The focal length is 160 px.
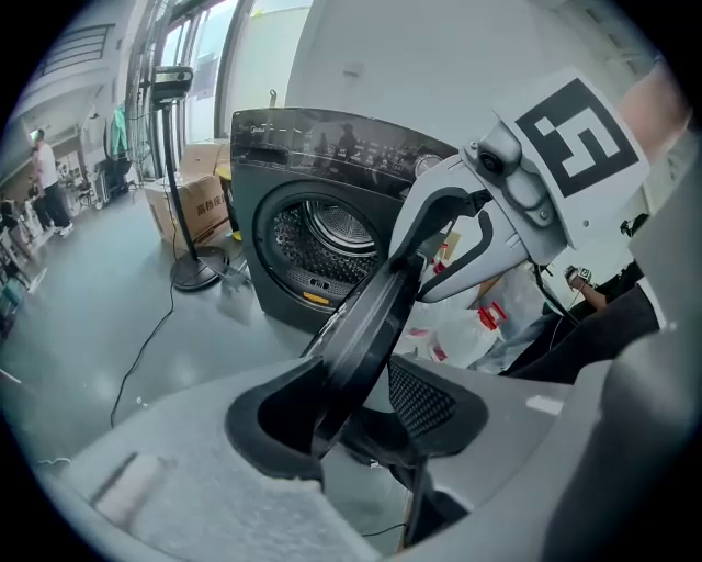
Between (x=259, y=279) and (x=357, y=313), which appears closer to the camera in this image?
(x=357, y=313)

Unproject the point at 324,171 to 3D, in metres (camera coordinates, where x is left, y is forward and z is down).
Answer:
(0.059, 0.313, -0.224)

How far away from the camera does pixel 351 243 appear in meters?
0.585

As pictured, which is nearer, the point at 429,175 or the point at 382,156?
the point at 429,175

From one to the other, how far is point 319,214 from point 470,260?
0.527 meters

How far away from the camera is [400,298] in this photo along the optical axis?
0.403 ft

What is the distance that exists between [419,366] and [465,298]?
3.209 ft

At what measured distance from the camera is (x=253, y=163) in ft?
1.067

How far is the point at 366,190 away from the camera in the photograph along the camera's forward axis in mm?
325

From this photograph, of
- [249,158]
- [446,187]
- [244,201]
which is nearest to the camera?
[446,187]

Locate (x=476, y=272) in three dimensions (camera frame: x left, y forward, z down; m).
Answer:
(-0.097, 0.111, -0.004)

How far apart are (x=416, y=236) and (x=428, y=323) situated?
0.592 m

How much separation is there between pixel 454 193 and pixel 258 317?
933mm

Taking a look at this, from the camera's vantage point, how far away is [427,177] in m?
0.128

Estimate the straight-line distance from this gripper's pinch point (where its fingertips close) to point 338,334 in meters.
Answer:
0.022

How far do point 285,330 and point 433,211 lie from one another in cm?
83.9

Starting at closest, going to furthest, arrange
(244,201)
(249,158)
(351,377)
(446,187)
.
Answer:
(351,377) → (446,187) → (249,158) → (244,201)

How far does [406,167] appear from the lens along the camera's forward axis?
0.910 ft

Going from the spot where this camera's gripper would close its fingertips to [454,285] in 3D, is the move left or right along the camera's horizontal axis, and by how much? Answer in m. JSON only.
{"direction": "right", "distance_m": 0.076}

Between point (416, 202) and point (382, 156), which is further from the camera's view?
point (382, 156)

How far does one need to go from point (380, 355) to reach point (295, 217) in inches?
21.94

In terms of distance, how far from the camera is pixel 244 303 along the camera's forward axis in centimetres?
82.1

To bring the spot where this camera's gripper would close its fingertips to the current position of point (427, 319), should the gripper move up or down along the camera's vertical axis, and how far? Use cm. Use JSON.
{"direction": "down", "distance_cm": 11.5}

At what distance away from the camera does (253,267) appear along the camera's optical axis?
58.5 cm

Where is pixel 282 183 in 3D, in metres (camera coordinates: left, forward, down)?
(0.167, 0.352, -0.227)

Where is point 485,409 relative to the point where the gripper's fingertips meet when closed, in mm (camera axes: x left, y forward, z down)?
(-36, -73, -10)

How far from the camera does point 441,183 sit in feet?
0.394
